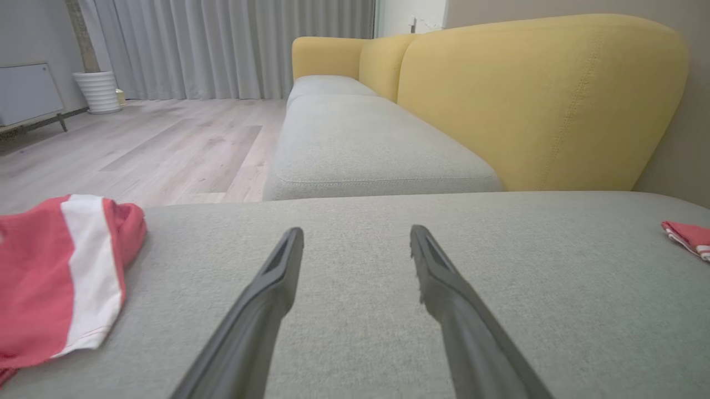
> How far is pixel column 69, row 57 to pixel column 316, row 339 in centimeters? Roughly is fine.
~361 centimetres
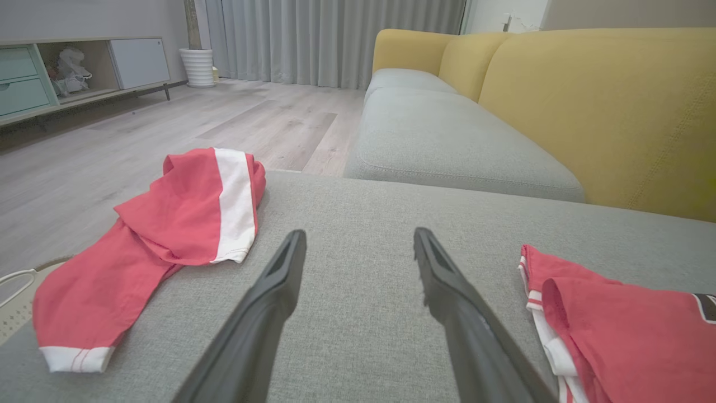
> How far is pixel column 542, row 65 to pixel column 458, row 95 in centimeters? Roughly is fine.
~48 centimetres
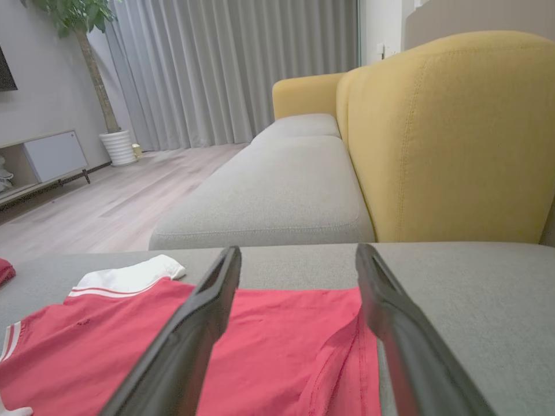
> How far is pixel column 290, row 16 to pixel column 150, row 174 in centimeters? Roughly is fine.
~234 centimetres
